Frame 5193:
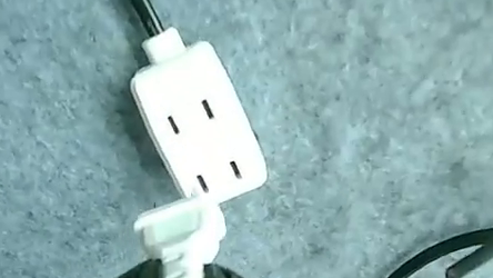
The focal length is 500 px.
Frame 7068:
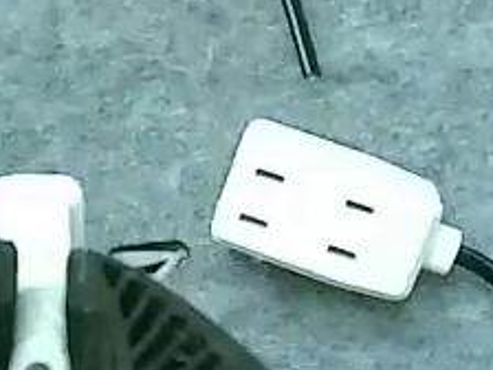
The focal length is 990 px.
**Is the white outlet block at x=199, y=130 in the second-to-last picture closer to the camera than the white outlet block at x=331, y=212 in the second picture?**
yes

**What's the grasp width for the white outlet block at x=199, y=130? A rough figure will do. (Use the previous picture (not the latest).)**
about 3 cm

